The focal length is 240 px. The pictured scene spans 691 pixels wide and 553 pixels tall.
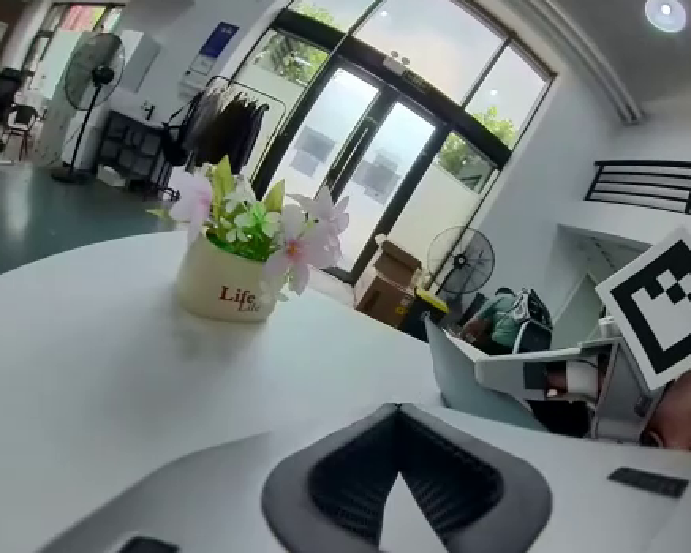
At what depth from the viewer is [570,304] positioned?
3.057 meters

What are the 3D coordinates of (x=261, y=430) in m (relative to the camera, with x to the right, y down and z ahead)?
(-0.071, 0.121, 0.171)

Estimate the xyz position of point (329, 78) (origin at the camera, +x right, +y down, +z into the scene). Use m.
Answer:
(-0.289, -2.370, 2.476)

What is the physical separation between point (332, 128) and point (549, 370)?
3157mm

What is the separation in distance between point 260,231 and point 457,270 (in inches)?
108.37

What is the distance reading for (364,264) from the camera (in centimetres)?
311.0

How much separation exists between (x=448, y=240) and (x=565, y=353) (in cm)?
317.8

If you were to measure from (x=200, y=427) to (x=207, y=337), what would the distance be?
0.104m

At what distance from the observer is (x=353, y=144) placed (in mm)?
2706

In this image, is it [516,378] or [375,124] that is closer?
[516,378]

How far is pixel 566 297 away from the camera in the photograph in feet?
9.483

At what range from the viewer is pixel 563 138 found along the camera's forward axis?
224.7 cm

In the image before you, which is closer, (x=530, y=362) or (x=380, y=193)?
(x=530, y=362)

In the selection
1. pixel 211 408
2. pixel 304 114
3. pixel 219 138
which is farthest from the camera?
pixel 304 114

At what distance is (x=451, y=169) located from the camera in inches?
108.90

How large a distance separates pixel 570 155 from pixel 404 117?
8.108 feet

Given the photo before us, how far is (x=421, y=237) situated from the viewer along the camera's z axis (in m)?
3.018

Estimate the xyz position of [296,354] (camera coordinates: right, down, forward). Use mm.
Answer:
(-61, 93, 283)

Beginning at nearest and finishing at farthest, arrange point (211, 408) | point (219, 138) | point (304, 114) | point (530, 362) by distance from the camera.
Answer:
point (530, 362) → point (211, 408) → point (219, 138) → point (304, 114)

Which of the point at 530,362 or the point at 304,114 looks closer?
the point at 530,362

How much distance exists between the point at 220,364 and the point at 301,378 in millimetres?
84

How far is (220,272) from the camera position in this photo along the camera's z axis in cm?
24.4

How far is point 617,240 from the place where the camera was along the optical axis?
1.748 m
